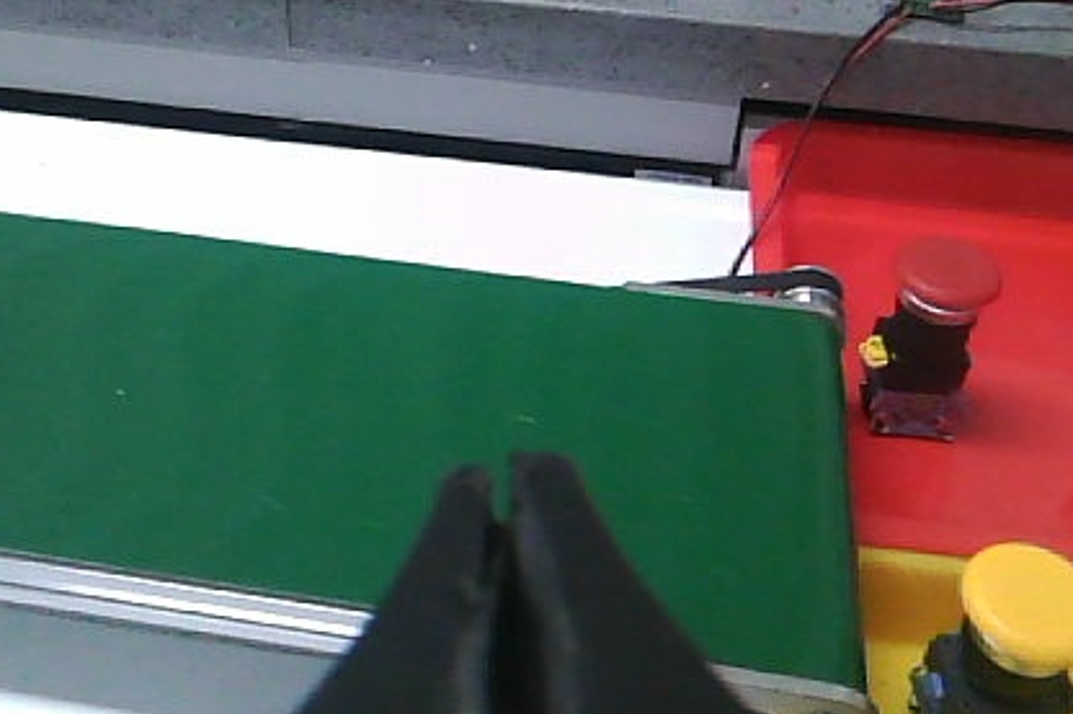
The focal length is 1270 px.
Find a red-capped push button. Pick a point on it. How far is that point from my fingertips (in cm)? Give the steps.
Where the fingertips would meet: pixel (527, 563), depth ≈ 11.7 cm
Red-capped push button: pixel (947, 277), depth ≈ 45.5 cm
Forward = object depth − fingertip depth = 45.5 − 11.7 = 33.8 cm
Right of the fingertips ≈ 15.9 cm
Down from the fingertips ≈ -1.0 cm
Distance = √(forward² + right² + down²) = √(33.8² + 15.9² + (-1.0)²) = 37.4 cm
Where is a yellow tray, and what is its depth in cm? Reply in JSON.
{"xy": [911, 604], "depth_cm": 41.7}
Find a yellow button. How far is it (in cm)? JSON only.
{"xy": [1033, 607], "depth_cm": 34.2}
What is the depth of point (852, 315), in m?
0.550
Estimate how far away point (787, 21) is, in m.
0.572
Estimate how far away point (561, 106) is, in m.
0.624
